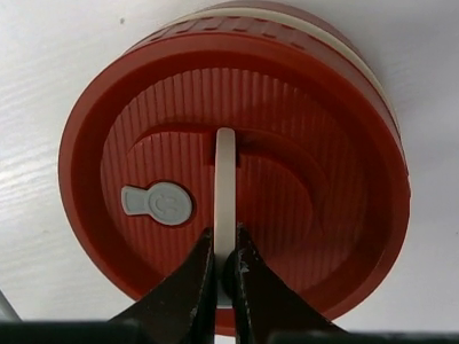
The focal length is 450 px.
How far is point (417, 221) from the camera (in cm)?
21.5
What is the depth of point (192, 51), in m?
0.124
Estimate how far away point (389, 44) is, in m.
0.179
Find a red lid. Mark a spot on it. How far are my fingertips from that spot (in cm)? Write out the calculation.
Where the fingertips would meet: at (224, 234), depth ≈ 14.9 cm
Red lid: at (264, 71), depth ≈ 12.6 cm
Ahead = object depth − fingertip depth = 12.6 − 14.9 = -2.3 cm
Right of the fingertips ≈ 1.2 cm
Down from the fingertips ≈ -4.9 cm
Distance = √(ahead² + right² + down²) = √((-2.3)² + 1.2² + (-4.9)²) = 5.5 cm
